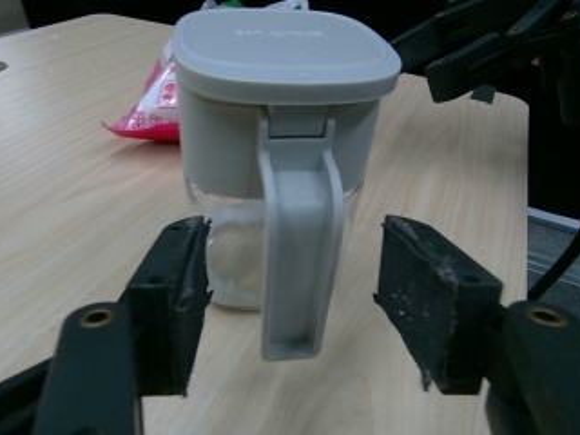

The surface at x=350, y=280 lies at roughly twenty-one centimetres from the camera.
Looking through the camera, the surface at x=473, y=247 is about twenty-four centimetres away.
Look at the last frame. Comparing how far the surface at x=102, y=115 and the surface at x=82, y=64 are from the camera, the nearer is the surface at x=102, y=115.
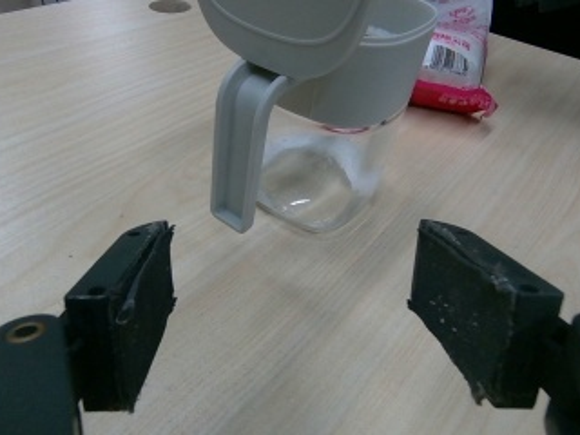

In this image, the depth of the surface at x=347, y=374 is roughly sixteen centimetres.
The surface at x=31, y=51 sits thirty-three centimetres from the camera.
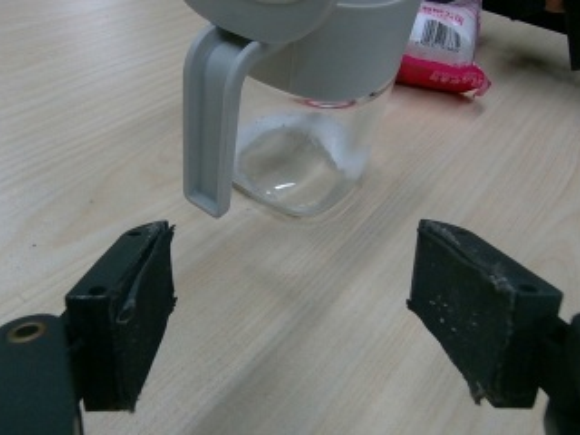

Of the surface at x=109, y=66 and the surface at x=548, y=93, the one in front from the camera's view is the surface at x=109, y=66.
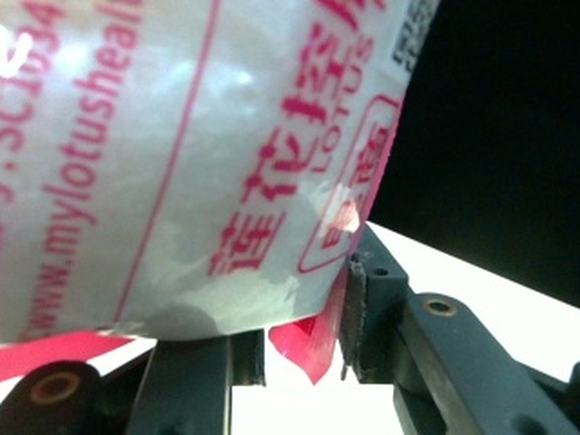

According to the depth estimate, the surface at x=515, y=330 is twenty-five centimetres from the camera.
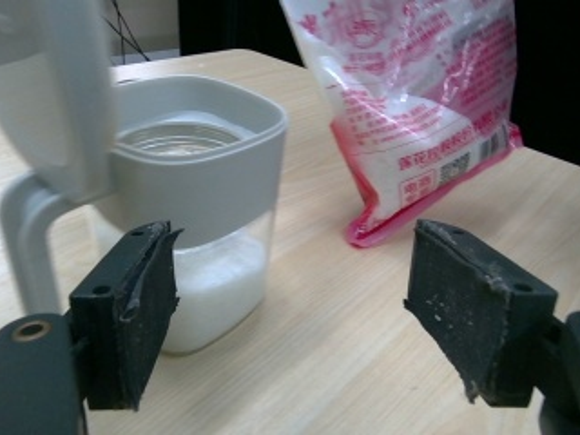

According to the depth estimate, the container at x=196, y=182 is thirteen centimetres from the camera.
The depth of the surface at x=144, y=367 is seven centimetres.
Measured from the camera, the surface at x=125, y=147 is twelve centimetres away.
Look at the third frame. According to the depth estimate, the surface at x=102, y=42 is thirty-two centimetres from the camera.
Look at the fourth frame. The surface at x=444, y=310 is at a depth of seven centimetres.
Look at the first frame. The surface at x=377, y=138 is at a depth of thirty-four centimetres.
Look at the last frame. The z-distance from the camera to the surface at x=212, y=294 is sixteen centimetres.
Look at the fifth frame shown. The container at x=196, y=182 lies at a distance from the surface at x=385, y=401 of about thirteen centimetres.
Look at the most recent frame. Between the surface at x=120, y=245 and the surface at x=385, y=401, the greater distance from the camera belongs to the surface at x=385, y=401.
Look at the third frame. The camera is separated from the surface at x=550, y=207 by twenty-four centimetres.
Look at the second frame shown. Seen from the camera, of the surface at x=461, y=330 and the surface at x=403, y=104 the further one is the surface at x=403, y=104.
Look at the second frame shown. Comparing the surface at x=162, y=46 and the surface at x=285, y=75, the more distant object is the surface at x=162, y=46.
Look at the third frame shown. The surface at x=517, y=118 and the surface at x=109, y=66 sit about thirty-one centimetres from each other.
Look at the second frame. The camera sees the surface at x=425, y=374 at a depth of sixteen centimetres.
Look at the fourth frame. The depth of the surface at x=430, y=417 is seven centimetres.
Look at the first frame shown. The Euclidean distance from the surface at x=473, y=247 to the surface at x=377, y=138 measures fourteen centimetres.
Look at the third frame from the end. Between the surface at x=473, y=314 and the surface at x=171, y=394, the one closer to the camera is the surface at x=473, y=314.
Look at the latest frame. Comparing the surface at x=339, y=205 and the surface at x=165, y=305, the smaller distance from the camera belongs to the surface at x=165, y=305.
